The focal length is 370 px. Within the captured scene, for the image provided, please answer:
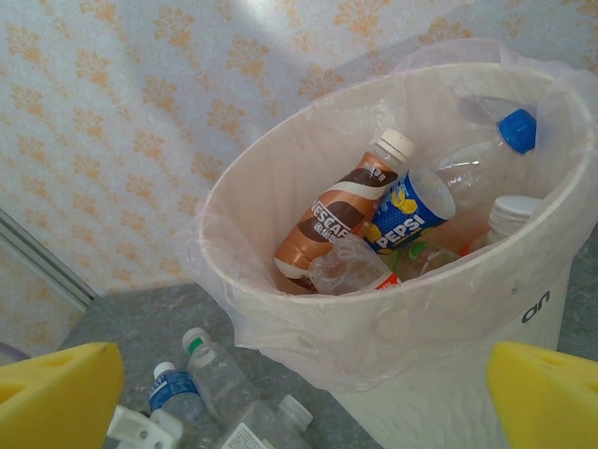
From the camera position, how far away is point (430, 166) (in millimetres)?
324

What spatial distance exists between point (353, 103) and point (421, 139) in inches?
3.00

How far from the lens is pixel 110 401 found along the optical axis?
3.51 inches

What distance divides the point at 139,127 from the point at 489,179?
1.562ft

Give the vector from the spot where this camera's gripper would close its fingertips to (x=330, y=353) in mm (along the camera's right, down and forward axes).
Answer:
(14, 34, 100)

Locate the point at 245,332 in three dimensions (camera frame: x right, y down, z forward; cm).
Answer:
(-3.3, 6.4, 20.9)

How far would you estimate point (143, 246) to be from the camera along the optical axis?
28.73 inches

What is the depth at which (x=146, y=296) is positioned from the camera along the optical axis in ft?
2.535

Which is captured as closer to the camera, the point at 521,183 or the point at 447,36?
the point at 521,183

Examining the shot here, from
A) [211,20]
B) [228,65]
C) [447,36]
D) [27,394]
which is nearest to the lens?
[27,394]

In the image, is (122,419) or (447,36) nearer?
(122,419)

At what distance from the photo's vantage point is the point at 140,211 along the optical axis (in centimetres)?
66.4

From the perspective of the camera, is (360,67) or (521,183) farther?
(360,67)

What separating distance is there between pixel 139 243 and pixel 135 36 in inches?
15.95

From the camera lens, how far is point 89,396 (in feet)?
0.264

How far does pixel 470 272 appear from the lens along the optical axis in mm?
153

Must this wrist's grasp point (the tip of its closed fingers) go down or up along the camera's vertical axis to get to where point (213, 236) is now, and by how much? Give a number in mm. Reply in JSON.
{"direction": "up", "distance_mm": 25}

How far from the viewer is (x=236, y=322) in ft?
0.689

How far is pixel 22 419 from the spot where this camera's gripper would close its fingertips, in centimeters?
5.8

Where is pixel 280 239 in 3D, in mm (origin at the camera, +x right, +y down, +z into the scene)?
(-22, 19, 372)

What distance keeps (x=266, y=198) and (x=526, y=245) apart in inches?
9.59

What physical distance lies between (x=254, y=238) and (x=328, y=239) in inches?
2.67

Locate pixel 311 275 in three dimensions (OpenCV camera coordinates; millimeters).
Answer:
(7, 45, 302)

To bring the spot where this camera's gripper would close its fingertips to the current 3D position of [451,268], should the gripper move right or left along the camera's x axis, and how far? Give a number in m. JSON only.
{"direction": "right", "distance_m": 0.063}

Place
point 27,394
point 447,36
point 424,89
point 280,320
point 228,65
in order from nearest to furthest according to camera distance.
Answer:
point 27,394
point 280,320
point 424,89
point 447,36
point 228,65

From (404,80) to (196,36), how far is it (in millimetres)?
262

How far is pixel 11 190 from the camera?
690 millimetres
